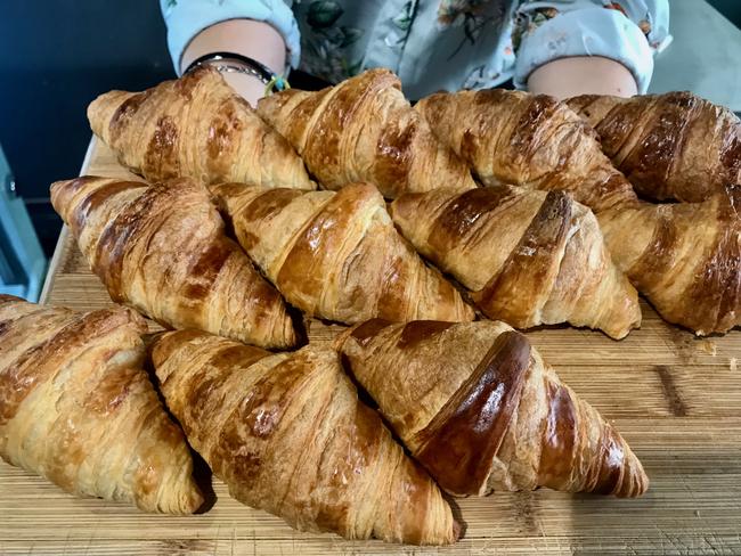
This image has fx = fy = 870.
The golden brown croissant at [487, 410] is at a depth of 34.3 cm.
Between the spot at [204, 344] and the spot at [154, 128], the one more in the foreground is the spot at [204, 344].
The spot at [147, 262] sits 40.3 cm from the camera.
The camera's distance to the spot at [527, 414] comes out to 35.1 cm.
